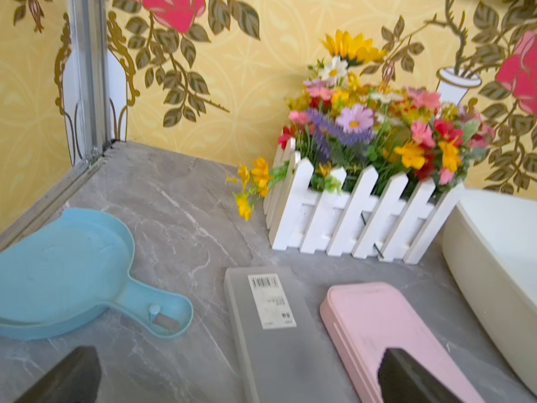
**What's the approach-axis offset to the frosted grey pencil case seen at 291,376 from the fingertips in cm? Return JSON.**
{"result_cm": 9.1}

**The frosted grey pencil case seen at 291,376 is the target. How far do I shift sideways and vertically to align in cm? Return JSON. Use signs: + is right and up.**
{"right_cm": 4.5, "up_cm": -14.3}

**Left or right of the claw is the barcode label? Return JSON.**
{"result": "right"}

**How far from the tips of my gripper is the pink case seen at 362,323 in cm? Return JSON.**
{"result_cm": 23.1}

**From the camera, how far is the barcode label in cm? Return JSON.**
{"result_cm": 29.1}

